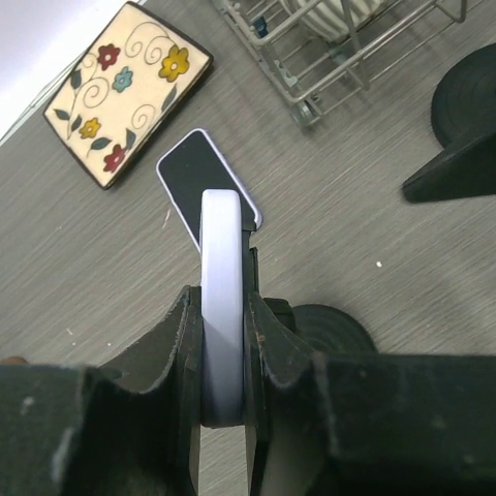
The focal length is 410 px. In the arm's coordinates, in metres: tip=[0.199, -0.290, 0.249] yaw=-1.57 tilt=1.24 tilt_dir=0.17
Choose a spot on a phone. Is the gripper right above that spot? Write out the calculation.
Phone: pixel (221, 238)
Going straight down, the gripper lands at: (337, 346)
Offset right in the picture ≈ 0.010 m (as if seen from straight overhead; perspective puts the point's pixel left of the landing spot)
Offset up in the picture ≈ 0.015 m
Picture right, in the arm's axes = (cos(yaw), sin(yaw)) = (cos(-1.57), sin(-1.57)) = (0.001, -1.000)
Picture up, in the arm's axes = (-sin(yaw), cos(yaw)) = (1.000, 0.001)
Move = offset right * picture right + offset up * picture up = 0.010 * (0.001, -1.000) + 0.015 * (1.000, 0.001) = (0.015, -0.010) m
Target = tip + move = (0.199, -0.290) + (0.015, -0.010) = (0.214, -0.300) m
Length of the move = sqrt(0.015^2 + (-0.010)^2) = 0.018 m
Lined up (within 0.02 m)? 0.018 < 0.02, so yes
